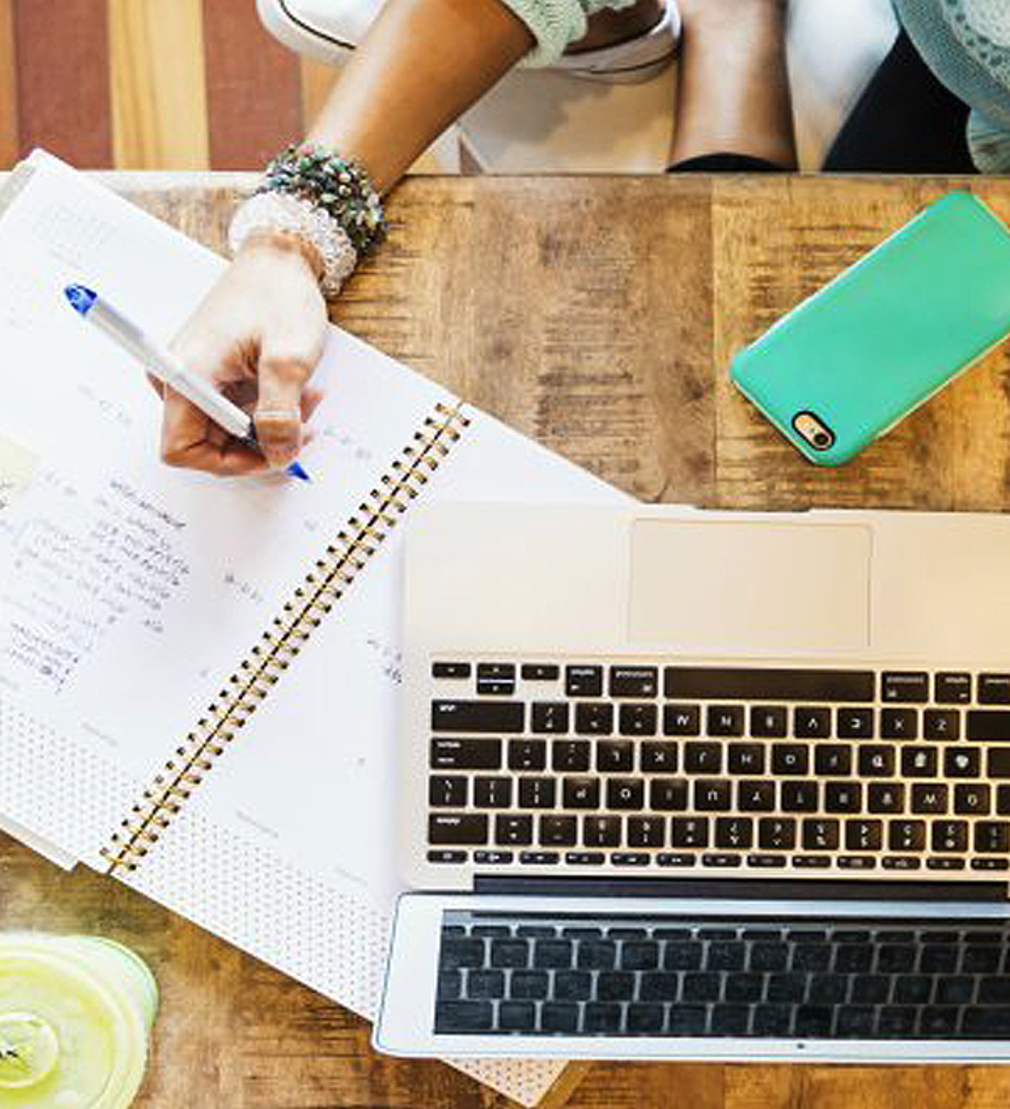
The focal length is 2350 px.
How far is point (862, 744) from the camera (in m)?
1.09
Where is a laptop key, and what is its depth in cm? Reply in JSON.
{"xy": [768, 684], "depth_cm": 109.0}
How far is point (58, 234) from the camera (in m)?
1.14
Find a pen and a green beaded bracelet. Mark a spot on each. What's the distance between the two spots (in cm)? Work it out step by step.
Pen: at (167, 367), depth ≈ 105.0 cm
Green beaded bracelet: at (330, 191), depth ≈ 111.8 cm
Offset in the image plane ≈ 11.2 cm
Depth offset = 111.8 − 105.0 = 6.8 cm
Total distance = √(offset in the image plane² + depth offset²) = √(11.2² + 6.8²) = 13.1 cm
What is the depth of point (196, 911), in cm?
110.5
